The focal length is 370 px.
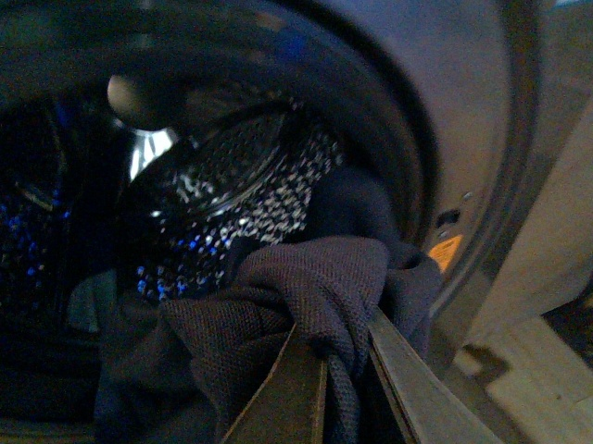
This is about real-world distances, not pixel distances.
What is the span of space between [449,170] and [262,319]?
0.205 m

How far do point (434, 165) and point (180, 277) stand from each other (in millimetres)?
450

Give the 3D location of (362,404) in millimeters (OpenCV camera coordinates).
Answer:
(14, 36, 75)

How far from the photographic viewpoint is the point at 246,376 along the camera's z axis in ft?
0.259

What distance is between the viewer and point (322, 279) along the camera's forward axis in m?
0.081

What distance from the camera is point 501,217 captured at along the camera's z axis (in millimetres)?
301

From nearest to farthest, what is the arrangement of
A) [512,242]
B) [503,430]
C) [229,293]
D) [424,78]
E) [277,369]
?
[277,369], [229,293], [424,78], [512,242], [503,430]

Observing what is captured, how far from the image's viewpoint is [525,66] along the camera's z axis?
0.679ft

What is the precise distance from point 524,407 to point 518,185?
1.578ft

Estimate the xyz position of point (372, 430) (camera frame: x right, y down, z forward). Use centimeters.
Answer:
(1.5, 4.0, 7.2)

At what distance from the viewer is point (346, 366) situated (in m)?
0.073

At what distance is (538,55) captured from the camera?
8.00 inches

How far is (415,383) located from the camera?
6.5 centimetres

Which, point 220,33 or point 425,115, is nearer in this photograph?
point 220,33

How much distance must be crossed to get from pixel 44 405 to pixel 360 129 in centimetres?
35.1

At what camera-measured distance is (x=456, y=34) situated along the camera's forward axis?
0.590 feet

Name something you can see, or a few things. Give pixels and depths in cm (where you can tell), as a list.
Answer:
- clothes (316, 287): 7.9 cm
- perforated drum (232, 193)

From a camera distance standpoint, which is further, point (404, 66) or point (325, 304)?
point (404, 66)
